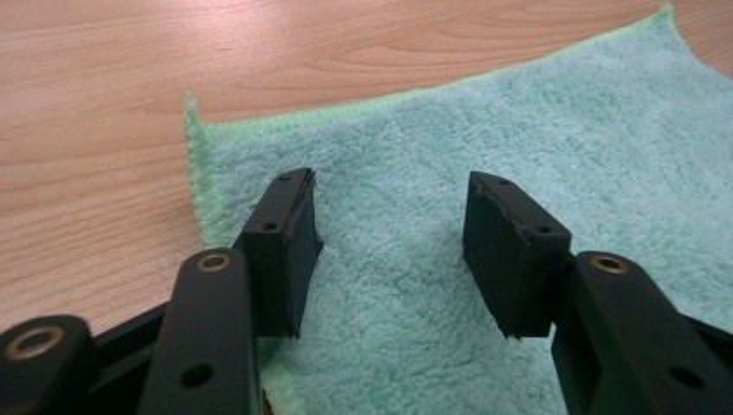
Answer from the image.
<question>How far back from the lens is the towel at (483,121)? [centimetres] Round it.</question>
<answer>Around 13 cm</answer>
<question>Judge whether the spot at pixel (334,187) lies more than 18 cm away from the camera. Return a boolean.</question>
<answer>False</answer>
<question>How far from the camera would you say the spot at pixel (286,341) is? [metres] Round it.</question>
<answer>Around 0.08 m</answer>
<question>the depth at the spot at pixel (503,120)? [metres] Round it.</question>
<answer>Around 0.14 m</answer>
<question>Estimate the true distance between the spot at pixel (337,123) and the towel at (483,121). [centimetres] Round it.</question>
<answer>Around 5 cm</answer>
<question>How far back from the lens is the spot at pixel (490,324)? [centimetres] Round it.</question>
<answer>Around 9 cm</answer>
